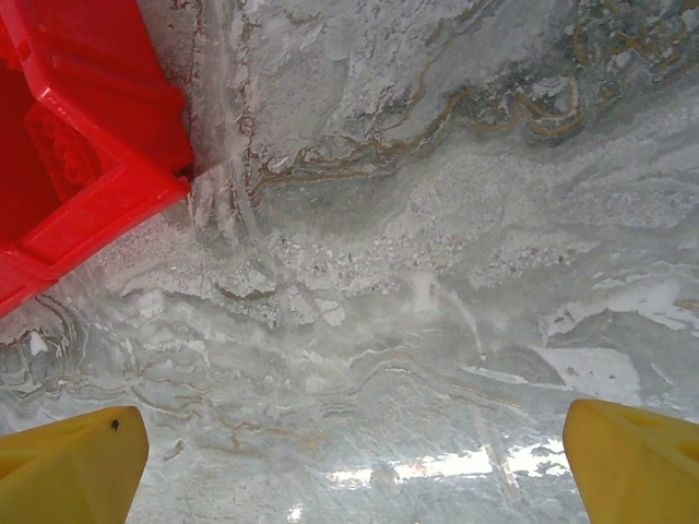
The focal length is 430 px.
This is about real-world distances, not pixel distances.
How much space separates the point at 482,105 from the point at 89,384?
11.96 inches

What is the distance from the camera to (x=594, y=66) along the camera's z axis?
0.147 metres

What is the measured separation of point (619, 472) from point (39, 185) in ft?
0.966

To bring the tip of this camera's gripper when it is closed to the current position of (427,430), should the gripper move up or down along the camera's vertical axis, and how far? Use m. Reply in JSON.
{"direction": "down", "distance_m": 0.039}

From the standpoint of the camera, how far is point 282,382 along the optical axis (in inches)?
8.65

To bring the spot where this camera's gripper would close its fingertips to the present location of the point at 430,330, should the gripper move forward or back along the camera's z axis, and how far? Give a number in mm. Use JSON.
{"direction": "forward", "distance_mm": 89}

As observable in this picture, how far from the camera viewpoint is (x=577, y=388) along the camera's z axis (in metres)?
0.159

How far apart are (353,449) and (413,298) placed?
0.268ft

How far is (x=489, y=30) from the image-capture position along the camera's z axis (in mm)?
161

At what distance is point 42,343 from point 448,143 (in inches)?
12.72

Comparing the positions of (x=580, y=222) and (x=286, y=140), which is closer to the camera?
(x=580, y=222)

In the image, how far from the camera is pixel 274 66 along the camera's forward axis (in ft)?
0.668

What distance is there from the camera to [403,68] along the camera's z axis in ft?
0.579

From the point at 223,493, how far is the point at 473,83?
0.252 m

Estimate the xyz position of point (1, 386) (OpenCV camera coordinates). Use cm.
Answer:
(-28.6, 10.2, 34.5)

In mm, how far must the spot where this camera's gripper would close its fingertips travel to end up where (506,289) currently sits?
98

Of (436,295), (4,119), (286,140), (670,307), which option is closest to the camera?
(670,307)

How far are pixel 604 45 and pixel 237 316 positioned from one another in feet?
0.653

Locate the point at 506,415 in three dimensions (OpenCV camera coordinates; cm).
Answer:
(6.3, 6.2, 17.2)

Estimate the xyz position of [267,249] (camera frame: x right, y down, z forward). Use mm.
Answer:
(-42, -7, 216)

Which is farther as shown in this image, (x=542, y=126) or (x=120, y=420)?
(x=542, y=126)

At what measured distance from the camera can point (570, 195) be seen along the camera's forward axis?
15.4 cm

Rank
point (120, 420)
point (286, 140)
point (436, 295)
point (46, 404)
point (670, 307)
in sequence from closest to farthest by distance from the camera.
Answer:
1. point (120, 420)
2. point (670, 307)
3. point (436, 295)
4. point (286, 140)
5. point (46, 404)

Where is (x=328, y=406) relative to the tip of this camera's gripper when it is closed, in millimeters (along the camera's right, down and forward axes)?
(-12, 35, 116)

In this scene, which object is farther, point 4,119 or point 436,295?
point 4,119

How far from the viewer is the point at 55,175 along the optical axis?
0.806ft

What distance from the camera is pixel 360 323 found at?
19.7cm
